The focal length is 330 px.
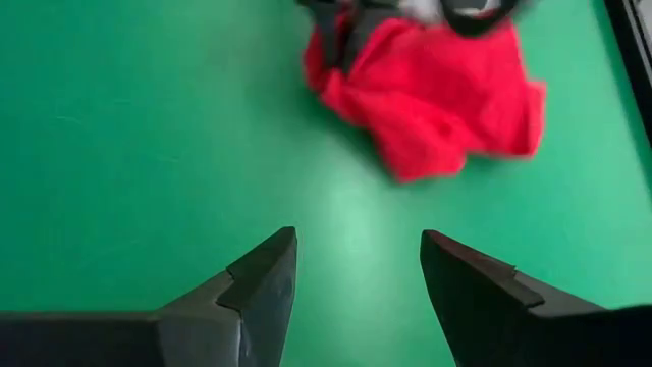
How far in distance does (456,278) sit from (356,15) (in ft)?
0.673

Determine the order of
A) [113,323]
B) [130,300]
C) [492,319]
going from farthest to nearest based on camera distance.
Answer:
[130,300], [492,319], [113,323]

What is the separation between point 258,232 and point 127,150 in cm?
12.0

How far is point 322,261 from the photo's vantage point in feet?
0.834

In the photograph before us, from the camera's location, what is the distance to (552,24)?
342 millimetres

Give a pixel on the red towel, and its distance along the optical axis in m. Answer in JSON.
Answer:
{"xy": [433, 92], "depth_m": 0.272}

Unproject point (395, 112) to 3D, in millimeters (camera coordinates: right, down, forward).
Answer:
(51, -57, 259)

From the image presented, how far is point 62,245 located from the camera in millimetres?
234

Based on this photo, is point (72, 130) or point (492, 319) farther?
point (72, 130)

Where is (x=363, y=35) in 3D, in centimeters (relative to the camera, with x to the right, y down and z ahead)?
(2.4, -10.7, 23.5)

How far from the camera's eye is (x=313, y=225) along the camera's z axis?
260mm

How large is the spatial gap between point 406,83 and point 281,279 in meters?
0.227

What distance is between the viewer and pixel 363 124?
272 mm

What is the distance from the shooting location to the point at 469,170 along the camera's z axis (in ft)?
0.948

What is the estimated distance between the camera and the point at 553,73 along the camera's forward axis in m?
0.326

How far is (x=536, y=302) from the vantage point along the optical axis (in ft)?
0.202

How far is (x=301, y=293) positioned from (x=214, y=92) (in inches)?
6.96

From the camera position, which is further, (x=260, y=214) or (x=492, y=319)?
(x=260, y=214)
